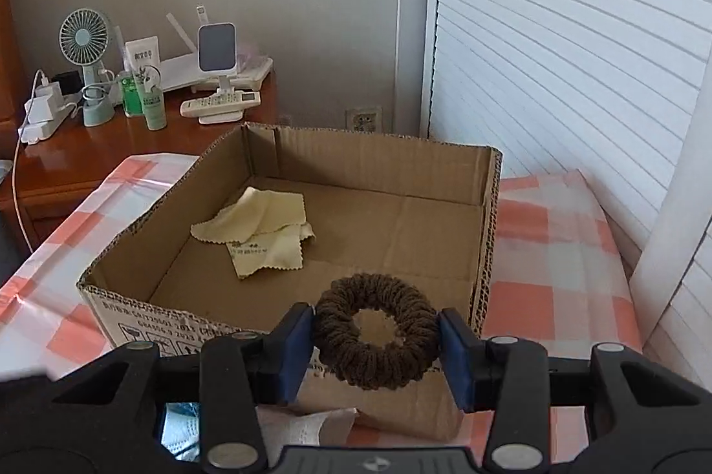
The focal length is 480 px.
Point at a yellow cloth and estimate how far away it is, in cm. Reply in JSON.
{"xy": [264, 230], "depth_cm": 40.5}
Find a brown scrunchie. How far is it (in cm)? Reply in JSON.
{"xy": [361, 364], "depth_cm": 13.6}
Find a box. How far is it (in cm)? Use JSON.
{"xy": [401, 206], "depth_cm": 44.9}
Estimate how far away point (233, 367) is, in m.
0.088
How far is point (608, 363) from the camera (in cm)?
8.9
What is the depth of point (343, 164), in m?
0.459
